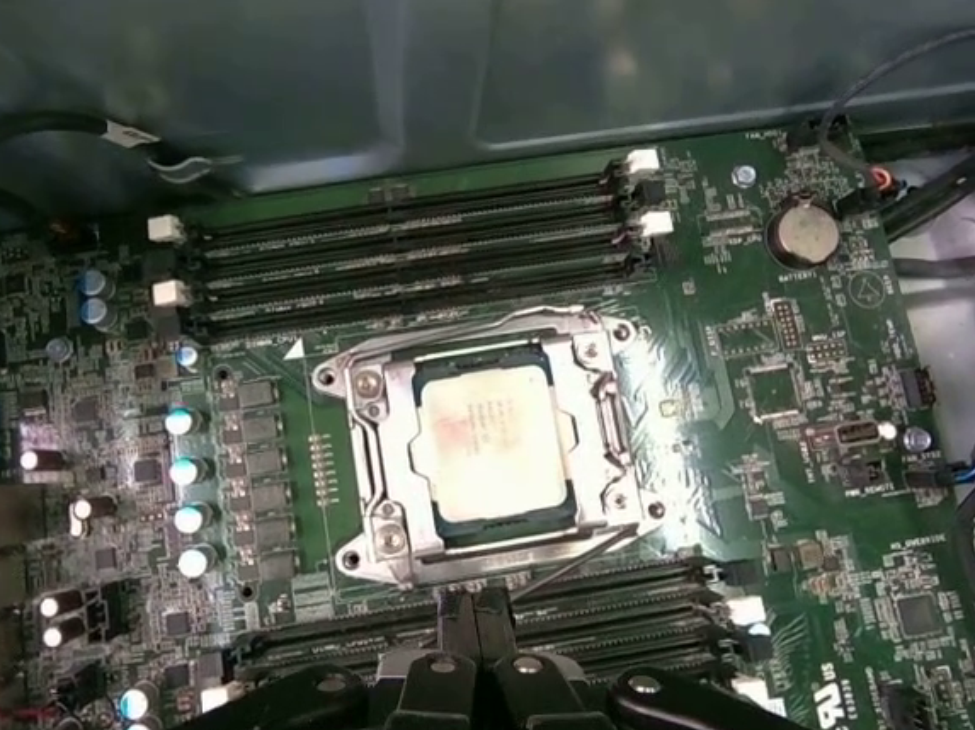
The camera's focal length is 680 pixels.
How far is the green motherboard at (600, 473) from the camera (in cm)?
21.4
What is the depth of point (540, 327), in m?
0.214
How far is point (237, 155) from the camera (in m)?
0.204
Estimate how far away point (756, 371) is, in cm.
21.7
